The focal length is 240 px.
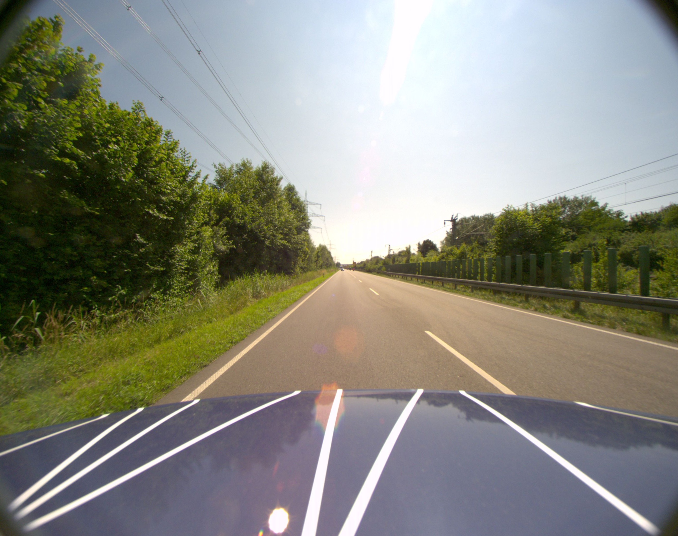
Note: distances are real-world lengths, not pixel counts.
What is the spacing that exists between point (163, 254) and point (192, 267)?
1.78 meters

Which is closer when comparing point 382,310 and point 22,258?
point 22,258

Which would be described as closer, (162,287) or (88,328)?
(88,328)

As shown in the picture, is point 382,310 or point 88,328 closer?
point 88,328

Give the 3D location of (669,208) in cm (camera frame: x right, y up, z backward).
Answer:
(4066, 766, -2941)

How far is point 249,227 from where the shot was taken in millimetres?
15569

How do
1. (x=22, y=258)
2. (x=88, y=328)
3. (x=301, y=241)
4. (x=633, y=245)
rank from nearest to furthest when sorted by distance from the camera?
1. (x=22, y=258)
2. (x=88, y=328)
3. (x=301, y=241)
4. (x=633, y=245)

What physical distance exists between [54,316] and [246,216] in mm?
11927

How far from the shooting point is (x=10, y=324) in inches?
183

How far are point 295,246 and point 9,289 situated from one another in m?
19.8

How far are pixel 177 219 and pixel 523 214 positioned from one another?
17.3m

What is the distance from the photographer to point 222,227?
48.6 ft

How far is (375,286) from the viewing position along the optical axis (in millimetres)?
20477

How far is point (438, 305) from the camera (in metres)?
10.0

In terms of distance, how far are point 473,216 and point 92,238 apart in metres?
90.2

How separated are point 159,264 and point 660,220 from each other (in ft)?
175

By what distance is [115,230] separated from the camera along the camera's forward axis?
266 inches

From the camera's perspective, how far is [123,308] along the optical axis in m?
7.21

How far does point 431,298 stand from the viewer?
12413mm

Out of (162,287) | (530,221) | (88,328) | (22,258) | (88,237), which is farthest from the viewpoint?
(530,221)

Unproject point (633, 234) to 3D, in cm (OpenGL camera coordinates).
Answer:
(3817, 467, -3099)

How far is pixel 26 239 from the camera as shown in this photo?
511 cm

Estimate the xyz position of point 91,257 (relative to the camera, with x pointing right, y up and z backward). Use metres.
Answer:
(-6.82, 0.37, -6.53)
